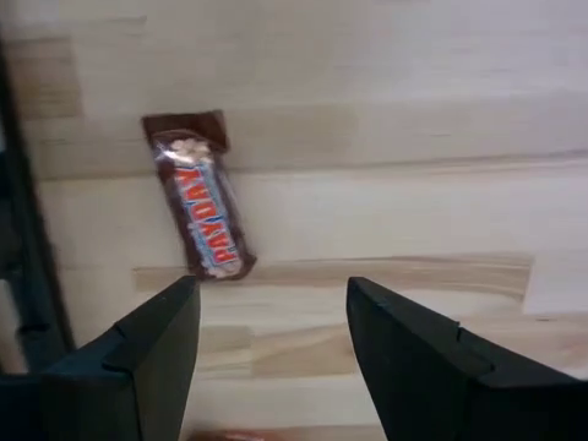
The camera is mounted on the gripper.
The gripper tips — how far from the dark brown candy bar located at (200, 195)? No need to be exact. My estimate: 10cm.
